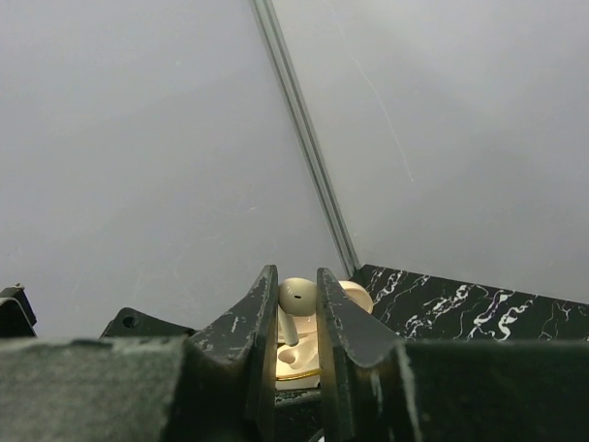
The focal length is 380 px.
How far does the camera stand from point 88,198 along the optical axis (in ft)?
1.96

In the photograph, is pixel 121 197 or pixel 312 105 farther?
pixel 312 105

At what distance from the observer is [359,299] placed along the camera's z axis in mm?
169

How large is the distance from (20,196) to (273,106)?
48.2 centimetres

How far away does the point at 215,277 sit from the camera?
2.444ft

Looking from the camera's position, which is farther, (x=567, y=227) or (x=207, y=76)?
(x=207, y=76)

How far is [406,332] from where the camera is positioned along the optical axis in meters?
0.70

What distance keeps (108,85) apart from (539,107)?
64.5 cm

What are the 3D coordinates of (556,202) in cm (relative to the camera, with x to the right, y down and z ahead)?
(40.2, -2.9, 56.9)

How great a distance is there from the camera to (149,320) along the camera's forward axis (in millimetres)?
203

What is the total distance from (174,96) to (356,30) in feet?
1.11

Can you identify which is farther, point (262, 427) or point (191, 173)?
point (191, 173)

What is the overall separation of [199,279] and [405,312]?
412 mm

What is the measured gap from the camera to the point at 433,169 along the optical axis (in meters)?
0.69

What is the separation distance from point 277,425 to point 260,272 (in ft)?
2.15

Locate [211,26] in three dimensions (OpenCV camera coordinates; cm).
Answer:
(-15.4, -36.1, 70.8)

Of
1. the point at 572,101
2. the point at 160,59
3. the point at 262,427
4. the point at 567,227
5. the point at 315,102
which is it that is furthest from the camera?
the point at 315,102

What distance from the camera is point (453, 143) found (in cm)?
63.8

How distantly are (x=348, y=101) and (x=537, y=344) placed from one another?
2.488 ft

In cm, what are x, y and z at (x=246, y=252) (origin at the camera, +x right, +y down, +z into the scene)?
(-9.9, 6.5, 78.8)

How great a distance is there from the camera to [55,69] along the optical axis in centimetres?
56.0

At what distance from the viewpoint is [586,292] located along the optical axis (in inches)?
23.87

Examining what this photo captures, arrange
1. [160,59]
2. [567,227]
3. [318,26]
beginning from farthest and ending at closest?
[318,26]
[160,59]
[567,227]
